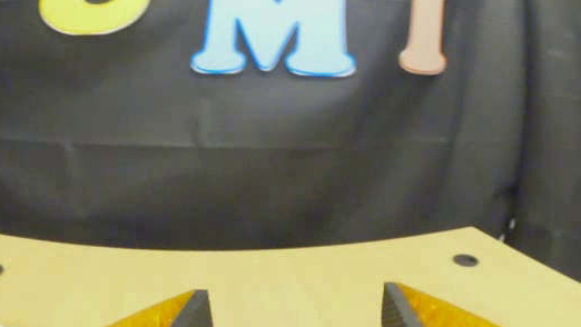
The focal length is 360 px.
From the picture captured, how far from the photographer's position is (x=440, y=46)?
880mm

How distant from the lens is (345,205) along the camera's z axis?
1011 mm

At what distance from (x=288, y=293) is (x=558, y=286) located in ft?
1.72

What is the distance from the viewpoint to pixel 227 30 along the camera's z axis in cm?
83.0

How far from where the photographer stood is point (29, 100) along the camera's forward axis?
76.2 cm

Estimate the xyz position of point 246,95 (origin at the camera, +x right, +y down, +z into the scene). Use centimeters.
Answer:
(-11.1, -19.3, 86.9)

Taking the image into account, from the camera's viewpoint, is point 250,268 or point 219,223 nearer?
point 250,268

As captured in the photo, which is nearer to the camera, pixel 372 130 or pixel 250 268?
pixel 250 268

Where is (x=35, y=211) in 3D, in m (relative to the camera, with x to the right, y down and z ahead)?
(-0.718, 0.174, 0.811)

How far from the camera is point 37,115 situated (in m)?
0.78

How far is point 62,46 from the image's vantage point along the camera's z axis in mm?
751

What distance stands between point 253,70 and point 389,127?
0.41 meters

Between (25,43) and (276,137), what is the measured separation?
0.77 metres

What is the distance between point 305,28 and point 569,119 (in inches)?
30.60

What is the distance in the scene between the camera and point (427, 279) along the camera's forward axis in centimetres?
59.9

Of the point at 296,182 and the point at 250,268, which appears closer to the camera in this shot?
the point at 250,268

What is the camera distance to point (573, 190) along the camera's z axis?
739 millimetres

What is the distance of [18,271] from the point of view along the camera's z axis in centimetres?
47.1

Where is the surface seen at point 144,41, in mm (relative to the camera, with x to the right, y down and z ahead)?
(-371, -340, 792)

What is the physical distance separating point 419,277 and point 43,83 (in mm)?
1027

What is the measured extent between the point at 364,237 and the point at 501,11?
2.883 ft
